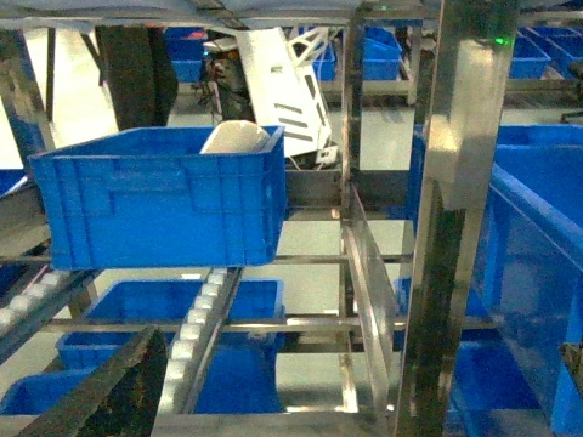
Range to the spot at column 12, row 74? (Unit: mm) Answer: 955 mm
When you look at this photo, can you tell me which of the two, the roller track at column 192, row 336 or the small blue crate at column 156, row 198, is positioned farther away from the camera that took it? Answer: the small blue crate
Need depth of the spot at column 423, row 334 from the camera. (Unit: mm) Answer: 320 mm
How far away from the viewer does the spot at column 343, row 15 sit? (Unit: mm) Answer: 755 mm
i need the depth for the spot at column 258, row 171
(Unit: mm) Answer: 660 mm
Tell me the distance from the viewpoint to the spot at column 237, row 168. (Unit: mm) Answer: 657 mm
